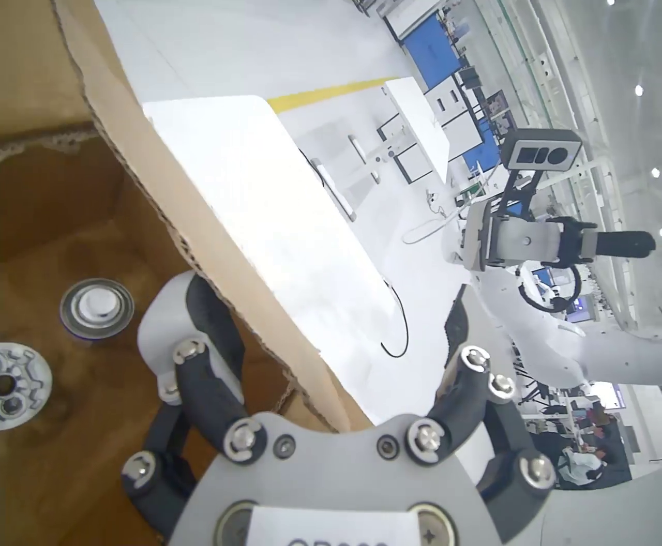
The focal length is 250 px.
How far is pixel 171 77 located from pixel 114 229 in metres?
1.270

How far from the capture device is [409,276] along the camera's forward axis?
227.2 cm

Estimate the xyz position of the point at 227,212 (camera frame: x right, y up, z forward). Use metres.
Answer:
(-0.168, 0.094, 0.379)

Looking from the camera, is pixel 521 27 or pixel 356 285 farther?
pixel 521 27

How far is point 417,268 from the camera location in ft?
7.972

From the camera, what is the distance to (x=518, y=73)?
4.466m

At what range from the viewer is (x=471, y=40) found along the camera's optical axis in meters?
4.367

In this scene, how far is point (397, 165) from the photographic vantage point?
2800mm

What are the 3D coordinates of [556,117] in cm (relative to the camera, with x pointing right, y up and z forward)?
(442.6, 313.4, 455.1)

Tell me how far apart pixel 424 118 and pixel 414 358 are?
1.647m

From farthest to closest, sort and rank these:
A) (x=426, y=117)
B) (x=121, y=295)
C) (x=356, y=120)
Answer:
(x=356, y=120), (x=426, y=117), (x=121, y=295)

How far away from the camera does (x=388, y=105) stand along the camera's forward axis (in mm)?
3024

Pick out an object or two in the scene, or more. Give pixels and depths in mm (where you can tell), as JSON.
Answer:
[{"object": "can", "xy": [96, 309], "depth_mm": 156}, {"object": "toothed disc", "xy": [15, 384]}]

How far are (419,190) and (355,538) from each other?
335.2cm

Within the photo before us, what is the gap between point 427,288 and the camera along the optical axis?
2483 mm

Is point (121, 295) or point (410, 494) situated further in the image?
point (121, 295)

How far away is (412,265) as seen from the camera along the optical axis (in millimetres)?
2385

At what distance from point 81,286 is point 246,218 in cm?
26.4
